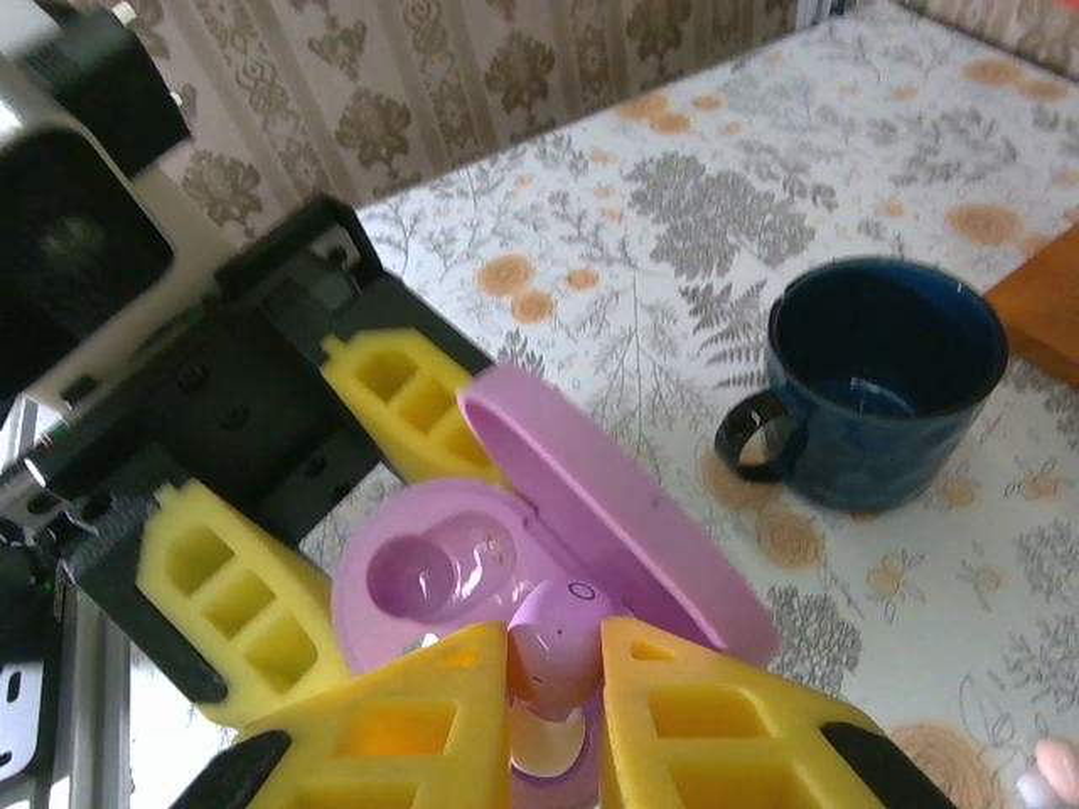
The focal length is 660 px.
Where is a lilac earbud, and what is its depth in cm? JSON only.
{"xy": [557, 632], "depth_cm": 8.7}
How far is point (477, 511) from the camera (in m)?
0.115
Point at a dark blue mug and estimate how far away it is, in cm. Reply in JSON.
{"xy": [875, 380], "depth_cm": 33.1}
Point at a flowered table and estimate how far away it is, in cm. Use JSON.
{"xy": [675, 203], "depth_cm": 47.2}
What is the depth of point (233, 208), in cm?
57.8
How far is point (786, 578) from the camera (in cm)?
29.8
